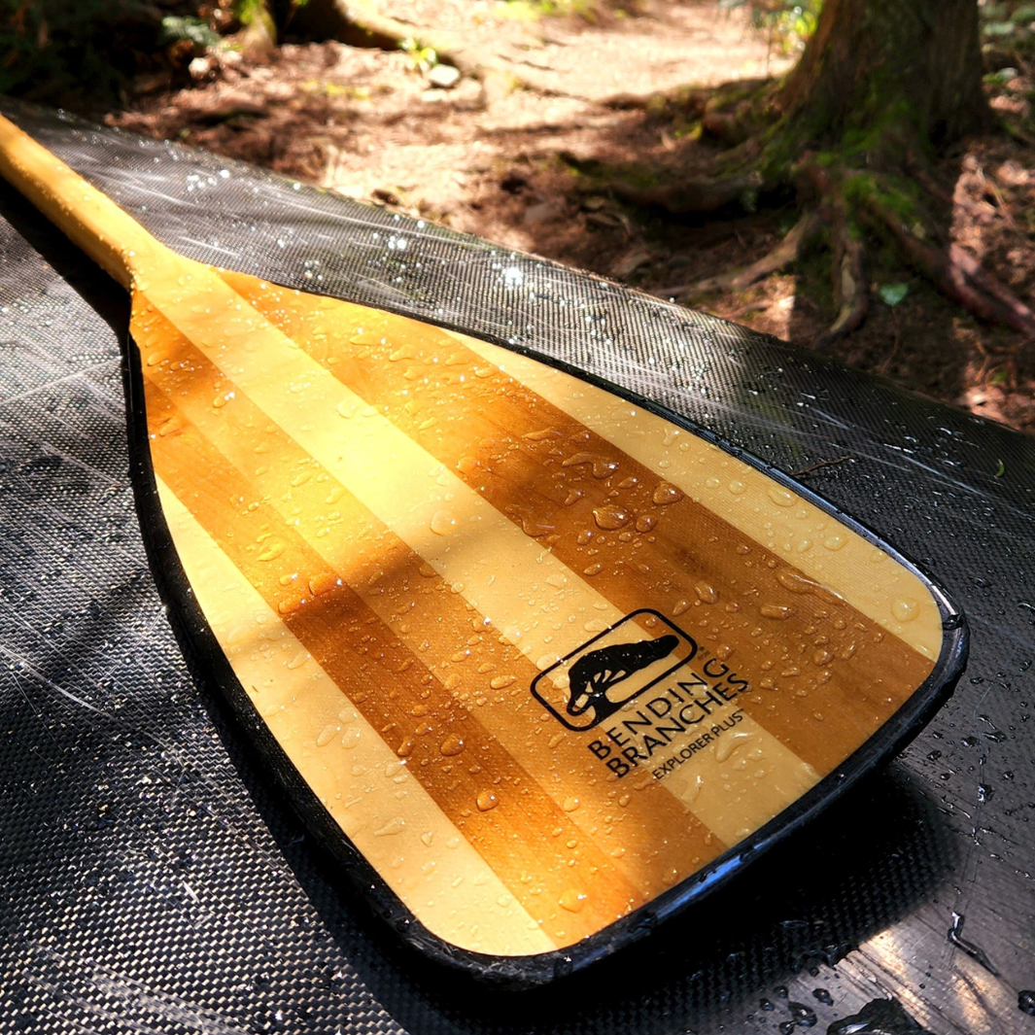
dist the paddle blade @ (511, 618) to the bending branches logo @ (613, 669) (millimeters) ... 44
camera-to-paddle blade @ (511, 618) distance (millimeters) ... 510
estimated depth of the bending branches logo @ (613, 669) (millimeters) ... 492
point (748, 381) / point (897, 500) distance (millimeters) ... 91
